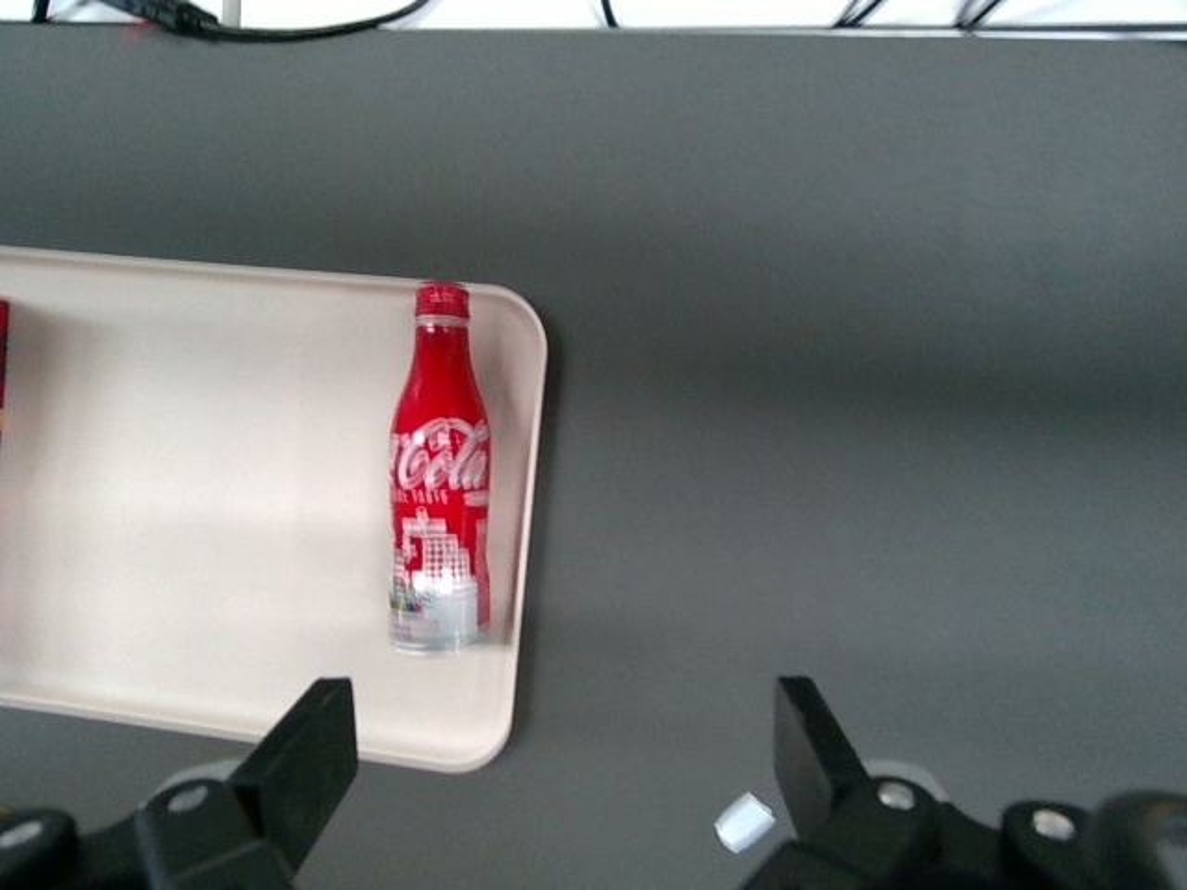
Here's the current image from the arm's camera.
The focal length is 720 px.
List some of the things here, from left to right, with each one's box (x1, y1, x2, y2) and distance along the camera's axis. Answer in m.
white plastic tray: [0, 248, 547, 771]; 0.415 m
red Coca-Cola bottle: [389, 282, 490, 651]; 0.360 m
small white block: [714, 792, 775, 853]; 0.389 m

